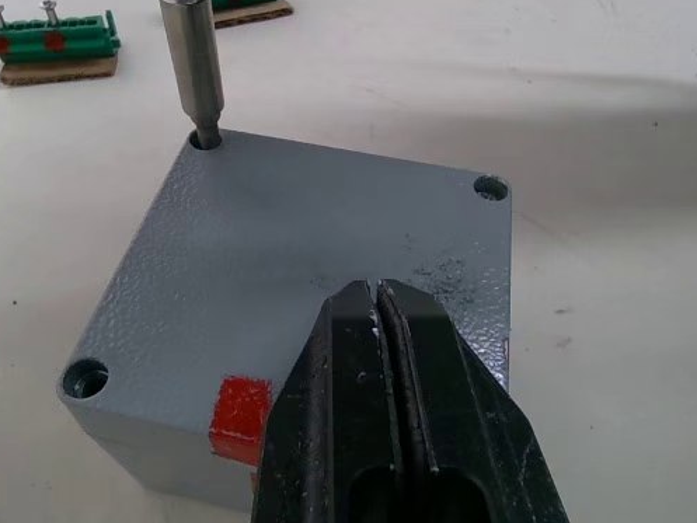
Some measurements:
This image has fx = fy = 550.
Input: Estimate depth: the lid @ [323, 247]. Reply in plain English.
Output: I'd estimate 11.1 centimeters.
Input: In three-dimensional space, how far apart are the point at [341, 51] and the lid @ [323, 247]? Reply in plain English.
Output: About 16.1 centimeters.
Input: Does the gap between the lens and the point at [341, 51] exceed 50 centimeters?
Output: Nope
Input: What depth does the camera see the point at [410, 369] at? Reply in plain English.
Output: Somewhere near 7.0 centimeters.
